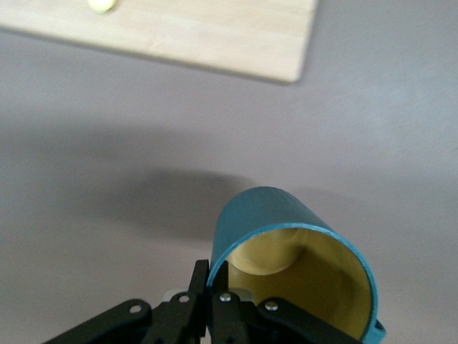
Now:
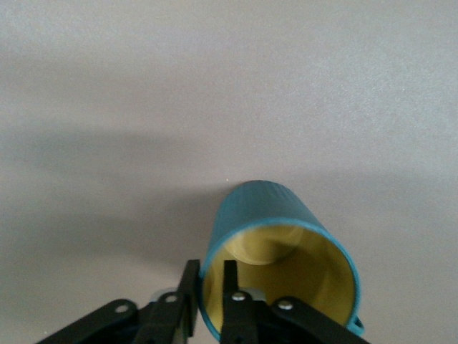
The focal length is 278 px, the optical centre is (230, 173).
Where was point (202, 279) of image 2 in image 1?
on the gripper
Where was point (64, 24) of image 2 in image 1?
[3, 113]
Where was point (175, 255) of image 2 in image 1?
[85, 265]
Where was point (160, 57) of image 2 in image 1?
[66, 135]
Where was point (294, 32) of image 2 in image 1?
[152, 120]
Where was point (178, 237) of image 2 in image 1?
[86, 253]
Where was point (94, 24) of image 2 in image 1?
[23, 114]
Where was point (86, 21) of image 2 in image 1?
[18, 112]
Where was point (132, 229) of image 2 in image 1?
[55, 247]
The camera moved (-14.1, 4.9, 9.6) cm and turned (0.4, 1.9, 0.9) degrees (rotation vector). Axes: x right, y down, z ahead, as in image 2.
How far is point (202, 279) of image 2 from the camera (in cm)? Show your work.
Match in image 1: it moves with the camera, so can't triangulate
Depth ~ 14.0 cm
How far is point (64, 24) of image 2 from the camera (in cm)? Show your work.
Match in image 1: (3, 113)
Lens distortion: small
Corrected for the turn = (3, 113) rotated by (-0.4, -1.9, -0.9) degrees = (-13, 117)
Parallax in y = 117 - 24 = 93 px
Pixels from centre = 117 - 173 = -56 px
Depth = (focal length * move down - pixels from centre * move ahead) / parallax = (278 * 4.9 - (-56) * 9.6) / 93 = (1362.2 - (-537.6)) / 93 = 1899.8 / 93 = 20.4 cm
